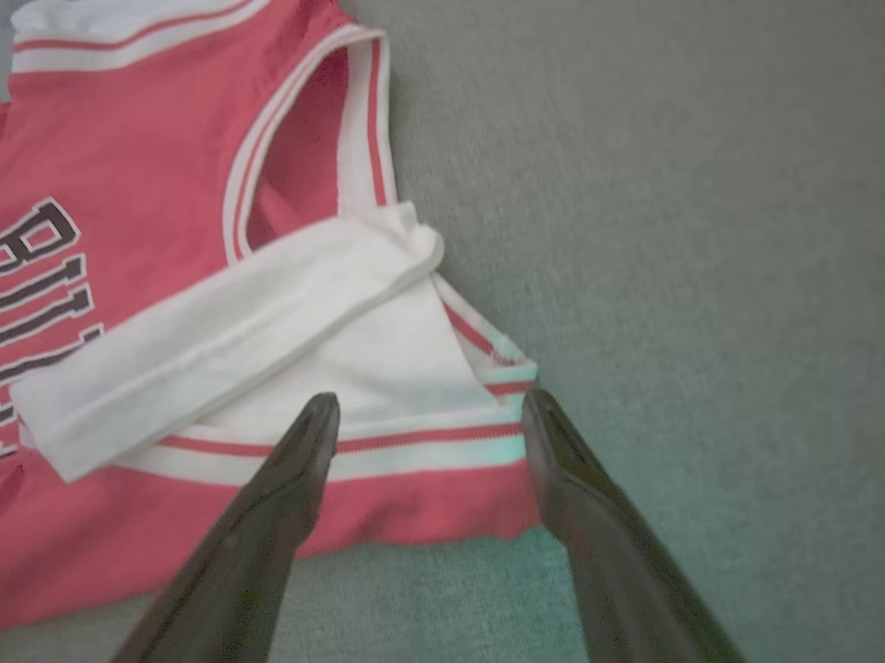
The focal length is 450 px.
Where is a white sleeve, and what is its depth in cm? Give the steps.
Location: (229, 342)
Edge pixels: (201, 282), (257, 387)
Apparent size = √((257 - 201)² + (387 - 282)²) = 119 px
Physical size ≈ 3.7 cm
Distance = focal length · physical size / apparent size = 450 · 3.7 / 119 = 14.0 cm
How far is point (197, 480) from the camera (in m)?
0.14
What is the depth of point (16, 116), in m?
0.22
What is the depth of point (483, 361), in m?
0.14
